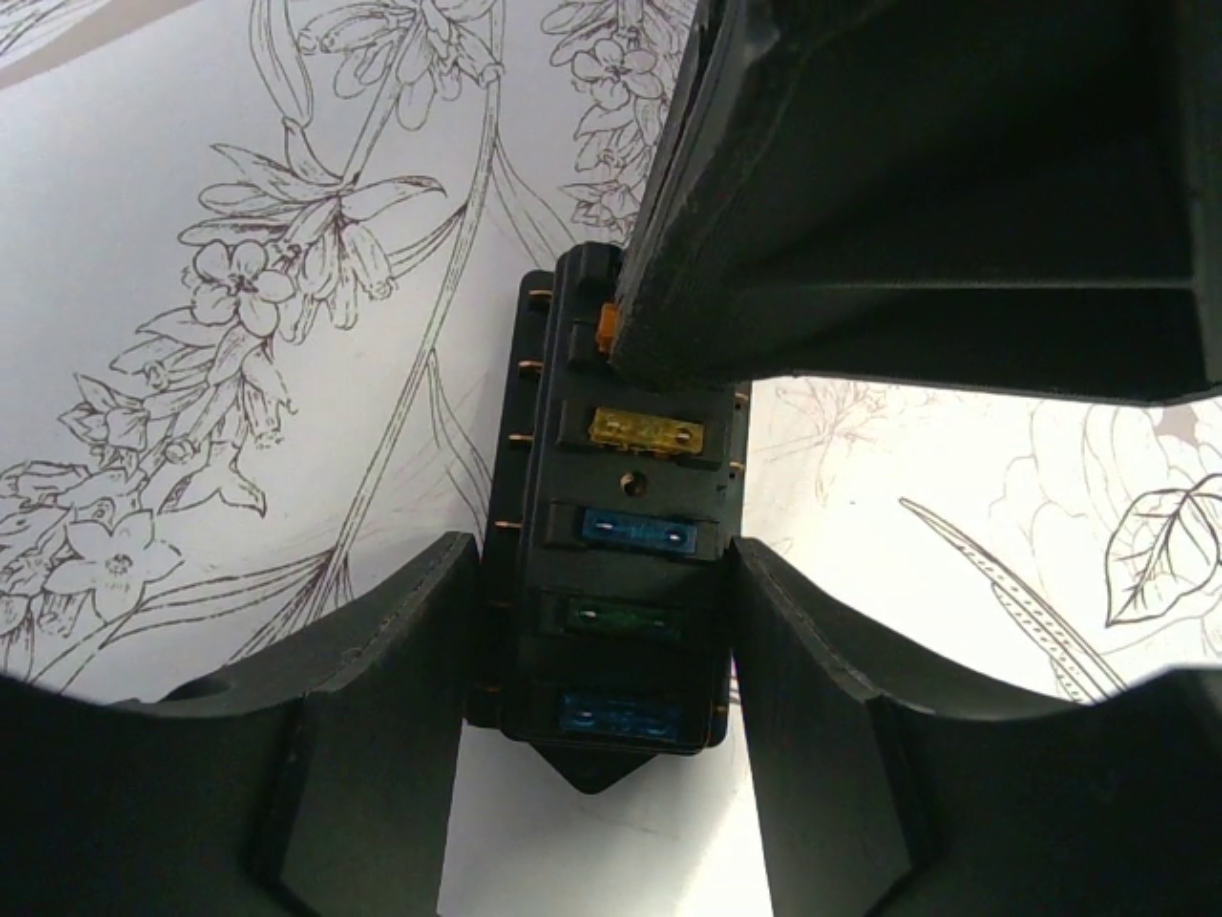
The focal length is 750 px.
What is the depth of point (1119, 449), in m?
0.182
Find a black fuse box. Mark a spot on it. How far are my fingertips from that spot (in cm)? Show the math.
Where the fingertips would meet: at (580, 551), depth ≈ 15.0 cm
Black fuse box: at (631, 574), depth ≈ 13.0 cm
Ahead = object depth − fingertip depth = 13.0 − 15.0 = -2.0 cm
Right of the fingertips ≈ 1.0 cm
Down from the fingertips ≈ 0.2 cm
Straight-line distance = √(ahead² + right² + down²) = √((-2.0)² + 1.0² + 0.2²) = 2.2 cm
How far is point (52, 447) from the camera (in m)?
0.148
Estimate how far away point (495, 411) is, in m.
0.161
